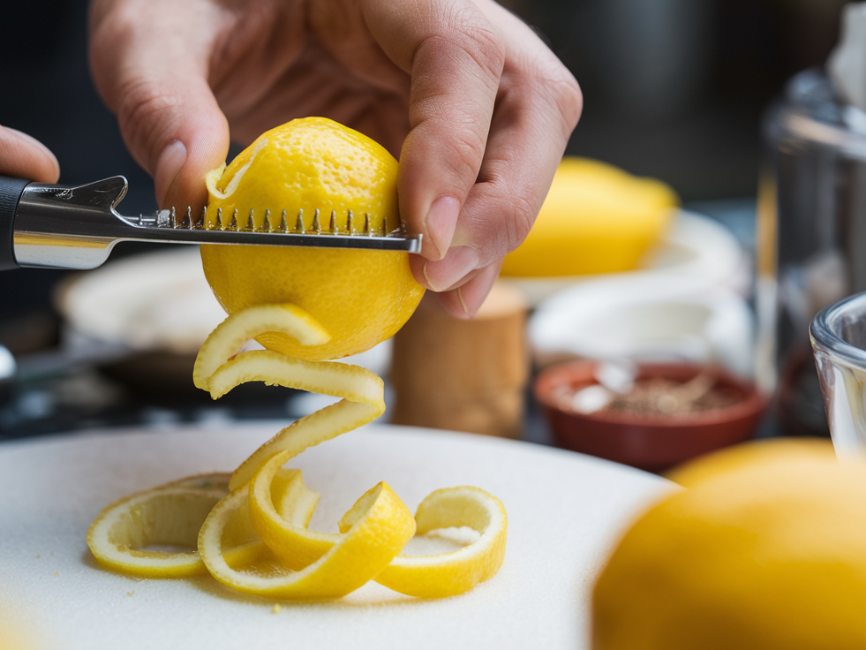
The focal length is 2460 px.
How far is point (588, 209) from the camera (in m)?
1.00
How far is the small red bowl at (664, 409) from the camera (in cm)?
73.6
